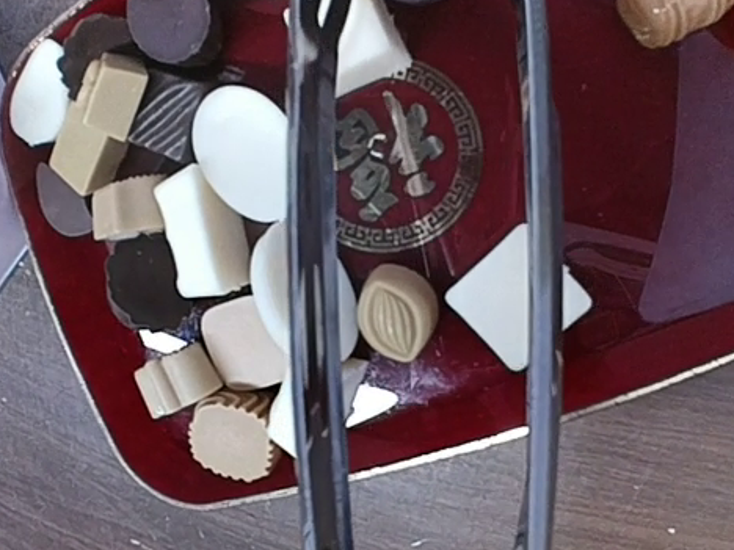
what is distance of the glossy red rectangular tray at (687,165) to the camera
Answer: 13 cm
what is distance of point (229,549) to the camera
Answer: 19 cm
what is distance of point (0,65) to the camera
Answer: 17 cm
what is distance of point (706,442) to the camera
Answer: 14 cm
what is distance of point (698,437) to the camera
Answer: 14 cm
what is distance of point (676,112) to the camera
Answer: 12 cm
